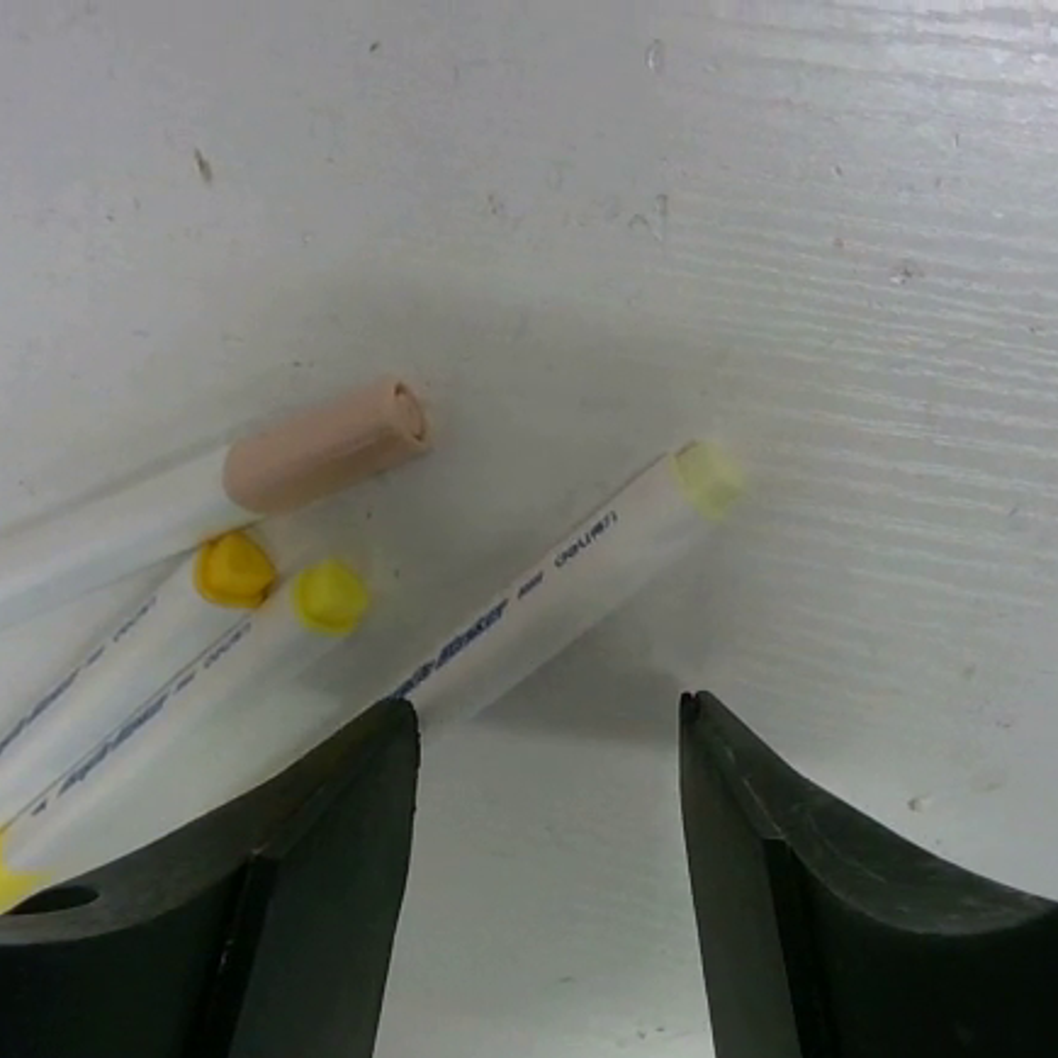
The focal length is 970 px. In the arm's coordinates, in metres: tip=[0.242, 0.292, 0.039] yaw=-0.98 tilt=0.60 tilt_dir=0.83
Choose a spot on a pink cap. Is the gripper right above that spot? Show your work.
Pink cap: at (319, 451)
Going straight down, the gripper lands at: (560, 687)
Gap right in the image: about -0.032 m
Gap up in the image: about 0.041 m
Image right, in the arm's axes = (cos(yaw), sin(yaw)) = (cos(-0.98), sin(-0.98)) = (0.557, -0.830)
Image up, in the arm's axes = (-sin(yaw), cos(yaw)) = (0.830, 0.557)
Move = gap right * image right + gap up * image up = -0.032 * (0.557, -0.830) + 0.041 * (0.830, 0.557) = (0.016, 0.049) m
New position = tip + move = (0.242, 0.292) + (0.016, 0.049) = (0.258, 0.341) m
Length of the move = sqrt(0.016^2 + 0.049^2) = 0.052 m
Lined up (within 0.02 m)? 0.052 >= 0.02, so no
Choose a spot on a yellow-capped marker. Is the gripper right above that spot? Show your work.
Yellow-capped marker: at (76, 828)
Going straight down, the gripper lands at: (560, 687)
Gap right in the image: about -0.096 m
Gap up in the image: about -0.035 m
Image right, in the arm's axes = (cos(yaw), sin(yaw)) = (cos(-0.98), sin(-0.98)) = (0.557, -0.830)
Image up, in the arm's axes = (-sin(yaw), cos(yaw)) = (0.830, 0.557)
Move = gap right * image right + gap up * image up = -0.096 * (0.557, -0.830) + (-0.035) * (0.830, 0.557) = (-0.083, 0.060) m
New position = tip + move = (0.242, 0.292) + (-0.083, 0.060) = (0.159, 0.352) m
Length of the move = sqrt((-0.083)^2 + 0.060^2) = 0.102 m
Lined up (within 0.02 m)? 0.102 >= 0.02, so no
